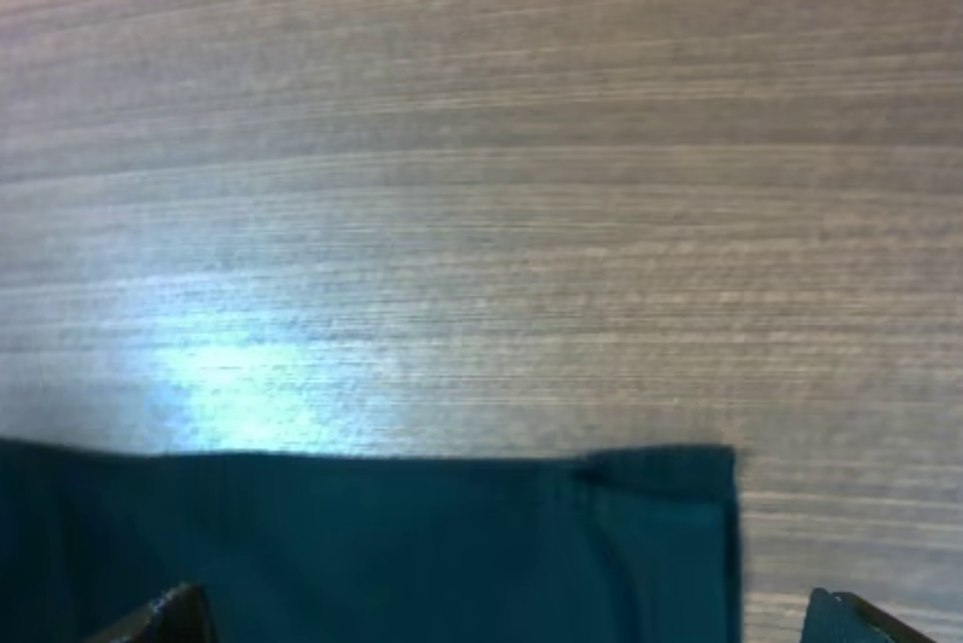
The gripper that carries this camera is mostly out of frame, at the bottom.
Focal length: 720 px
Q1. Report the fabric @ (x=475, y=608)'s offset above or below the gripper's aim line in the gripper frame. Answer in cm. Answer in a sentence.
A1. The up/down move of the end effector in its own frame that lines it up with the fabric @ (x=475, y=608) is 8.1 cm down.

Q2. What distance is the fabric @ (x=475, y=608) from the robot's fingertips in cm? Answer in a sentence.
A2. The fingertips are 12.0 cm from the fabric @ (x=475, y=608).

